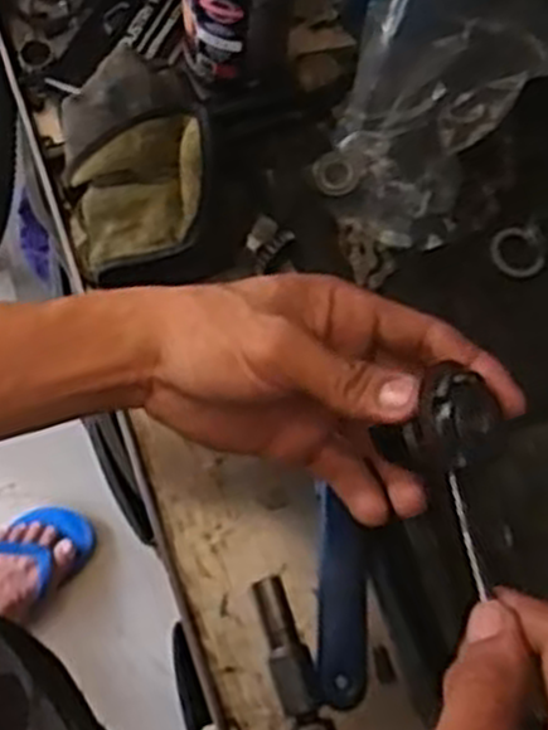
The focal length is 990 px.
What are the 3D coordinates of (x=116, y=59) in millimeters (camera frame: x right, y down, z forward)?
(-92, -179, 558)

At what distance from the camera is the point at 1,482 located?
4.490 ft

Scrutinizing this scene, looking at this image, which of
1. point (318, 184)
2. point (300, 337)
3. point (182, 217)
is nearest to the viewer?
point (300, 337)

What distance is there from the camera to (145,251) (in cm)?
53.9

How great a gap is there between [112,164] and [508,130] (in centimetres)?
23.4

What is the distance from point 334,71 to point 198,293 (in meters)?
0.238

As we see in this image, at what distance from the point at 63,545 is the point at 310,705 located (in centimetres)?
89.1

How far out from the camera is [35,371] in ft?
1.355

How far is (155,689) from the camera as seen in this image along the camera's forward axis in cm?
128.9

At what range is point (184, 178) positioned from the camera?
52.4 cm

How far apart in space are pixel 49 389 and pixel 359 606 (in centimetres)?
20.3

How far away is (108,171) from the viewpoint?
0.529 m

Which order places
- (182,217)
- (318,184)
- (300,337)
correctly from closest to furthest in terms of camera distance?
1. (300,337)
2. (182,217)
3. (318,184)

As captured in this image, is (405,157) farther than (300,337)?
Yes

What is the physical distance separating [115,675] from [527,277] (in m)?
0.894

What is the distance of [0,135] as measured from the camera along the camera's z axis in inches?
43.17

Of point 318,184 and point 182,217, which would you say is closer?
point 182,217

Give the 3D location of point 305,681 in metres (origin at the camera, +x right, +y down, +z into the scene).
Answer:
(0.012, 0.144, 0.502)

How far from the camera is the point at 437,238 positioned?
1.854 feet

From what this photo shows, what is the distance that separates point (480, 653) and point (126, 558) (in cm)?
102.6

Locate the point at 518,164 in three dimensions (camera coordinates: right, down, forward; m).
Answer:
(0.142, -0.119, 0.587)

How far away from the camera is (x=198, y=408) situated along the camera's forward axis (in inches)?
17.17
